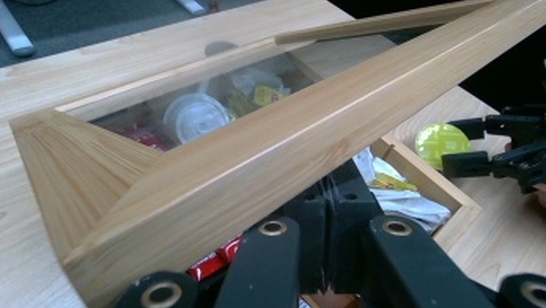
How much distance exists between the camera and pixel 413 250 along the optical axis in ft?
0.21

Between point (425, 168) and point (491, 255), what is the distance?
0.13 metres

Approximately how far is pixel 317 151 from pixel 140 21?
176.2 cm

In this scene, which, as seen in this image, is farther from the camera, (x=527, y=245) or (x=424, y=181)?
(x=527, y=245)

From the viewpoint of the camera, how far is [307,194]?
8.5cm

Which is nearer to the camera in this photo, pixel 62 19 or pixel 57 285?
pixel 57 285

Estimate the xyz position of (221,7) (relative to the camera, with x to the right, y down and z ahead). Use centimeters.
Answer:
(-27.5, -78.1, 181.4)

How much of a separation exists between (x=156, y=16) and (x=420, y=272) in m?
1.83

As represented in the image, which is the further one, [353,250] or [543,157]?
[543,157]

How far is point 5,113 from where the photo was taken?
0.32 metres

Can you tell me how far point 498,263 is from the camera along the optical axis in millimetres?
306

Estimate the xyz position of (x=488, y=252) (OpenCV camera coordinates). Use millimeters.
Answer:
(201, 92, 312)

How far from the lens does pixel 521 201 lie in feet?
1.18

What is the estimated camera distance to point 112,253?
61 millimetres

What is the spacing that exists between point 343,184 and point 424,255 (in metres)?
0.03

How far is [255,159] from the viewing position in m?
0.07

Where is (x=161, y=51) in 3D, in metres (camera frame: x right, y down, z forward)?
(-0.137, -0.127, 0.421)

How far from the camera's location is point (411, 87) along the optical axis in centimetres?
10.3

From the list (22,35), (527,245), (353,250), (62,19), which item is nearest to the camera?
(353,250)

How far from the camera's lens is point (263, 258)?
0.212 feet

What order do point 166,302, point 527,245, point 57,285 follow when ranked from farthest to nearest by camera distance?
point 527,245, point 57,285, point 166,302

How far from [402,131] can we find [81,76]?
0.36 meters
